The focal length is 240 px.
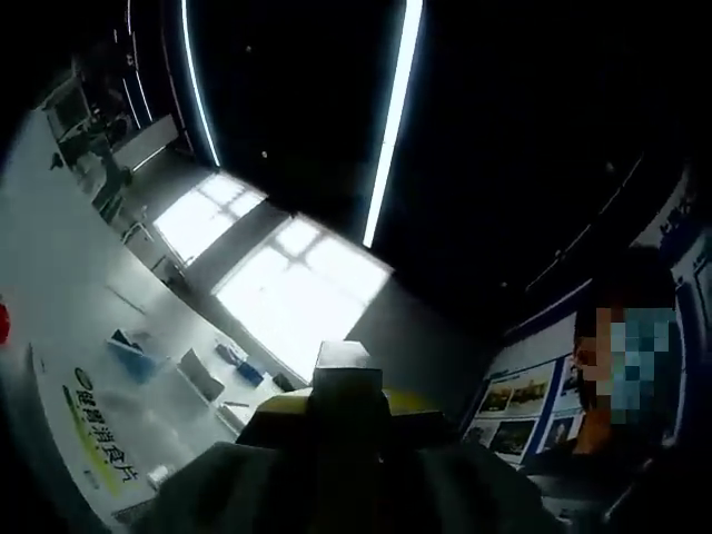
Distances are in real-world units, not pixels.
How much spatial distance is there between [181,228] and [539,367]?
16.551 ft

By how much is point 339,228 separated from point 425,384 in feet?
7.616

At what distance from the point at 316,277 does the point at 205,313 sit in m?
1.495

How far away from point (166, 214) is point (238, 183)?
1.598 meters

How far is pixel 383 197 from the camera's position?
207.7 centimetres

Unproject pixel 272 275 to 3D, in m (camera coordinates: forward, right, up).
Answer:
(2.870, -1.019, 0.100)

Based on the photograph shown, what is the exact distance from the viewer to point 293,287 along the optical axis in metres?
2.789

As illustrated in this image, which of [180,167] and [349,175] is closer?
[349,175]

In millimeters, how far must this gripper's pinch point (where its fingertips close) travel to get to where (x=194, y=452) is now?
269

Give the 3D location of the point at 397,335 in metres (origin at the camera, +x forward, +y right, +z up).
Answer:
(2.487, 0.492, -0.567)

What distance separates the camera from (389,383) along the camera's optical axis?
2.211 metres

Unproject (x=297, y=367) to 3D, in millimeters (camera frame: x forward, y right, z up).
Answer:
(2300, -570, -878)

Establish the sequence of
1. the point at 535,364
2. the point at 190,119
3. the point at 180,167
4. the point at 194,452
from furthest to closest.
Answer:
the point at 180,167 → the point at 190,119 → the point at 535,364 → the point at 194,452

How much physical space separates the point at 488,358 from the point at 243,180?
15.821 feet

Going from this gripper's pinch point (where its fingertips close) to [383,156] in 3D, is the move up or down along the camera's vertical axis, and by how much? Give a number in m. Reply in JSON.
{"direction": "up", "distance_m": 1.067}

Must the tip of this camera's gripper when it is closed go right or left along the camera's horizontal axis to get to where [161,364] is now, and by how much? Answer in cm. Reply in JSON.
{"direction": "left", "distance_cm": 37.3}

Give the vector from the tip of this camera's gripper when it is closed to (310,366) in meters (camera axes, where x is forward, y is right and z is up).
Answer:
(2.187, -0.426, -0.812)

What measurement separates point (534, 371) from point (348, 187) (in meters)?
2.809

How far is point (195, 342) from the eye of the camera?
0.727 metres

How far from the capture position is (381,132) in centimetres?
196.2

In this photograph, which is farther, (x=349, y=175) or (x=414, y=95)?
(x=349, y=175)

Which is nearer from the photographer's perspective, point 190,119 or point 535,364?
point 535,364

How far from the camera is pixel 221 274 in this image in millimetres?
2786

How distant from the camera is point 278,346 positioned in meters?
2.413

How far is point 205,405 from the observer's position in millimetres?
353

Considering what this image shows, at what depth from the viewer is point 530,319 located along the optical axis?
1917 mm

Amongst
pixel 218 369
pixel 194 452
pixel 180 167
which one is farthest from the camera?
pixel 180 167
